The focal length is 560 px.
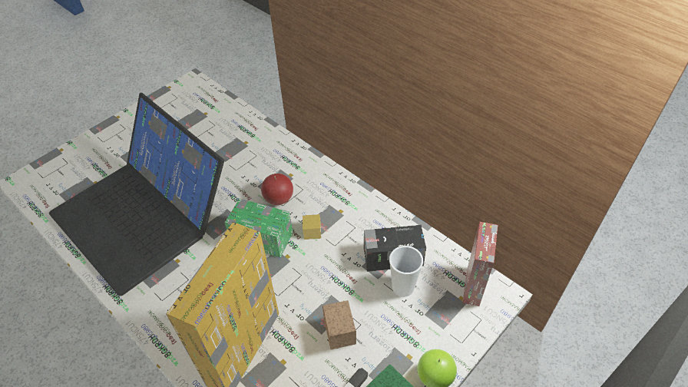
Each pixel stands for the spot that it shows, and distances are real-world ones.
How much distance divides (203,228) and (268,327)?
0.290 metres

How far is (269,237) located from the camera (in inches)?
46.48

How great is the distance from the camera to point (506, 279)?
3.876 ft

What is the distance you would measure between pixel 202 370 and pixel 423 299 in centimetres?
45.9

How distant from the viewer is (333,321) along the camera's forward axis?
3.487ft

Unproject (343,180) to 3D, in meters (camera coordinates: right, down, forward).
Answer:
(-0.001, -0.033, 1.374)

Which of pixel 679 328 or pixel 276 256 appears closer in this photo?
pixel 679 328

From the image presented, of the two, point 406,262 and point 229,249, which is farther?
point 406,262

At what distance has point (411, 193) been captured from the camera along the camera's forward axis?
72.56 inches

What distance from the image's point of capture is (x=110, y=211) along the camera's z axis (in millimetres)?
1311

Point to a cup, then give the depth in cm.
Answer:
[405, 263], 115.0 cm

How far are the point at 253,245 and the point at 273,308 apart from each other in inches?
9.19

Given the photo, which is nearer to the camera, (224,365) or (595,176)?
(224,365)

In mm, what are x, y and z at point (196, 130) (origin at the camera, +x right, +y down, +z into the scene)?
(-400, -171, 1503)

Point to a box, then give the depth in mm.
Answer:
[226, 308], 896 mm

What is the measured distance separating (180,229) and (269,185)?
0.228 meters

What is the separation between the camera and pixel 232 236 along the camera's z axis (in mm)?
920

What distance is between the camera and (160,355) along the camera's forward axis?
1088 mm

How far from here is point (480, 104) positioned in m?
1.391
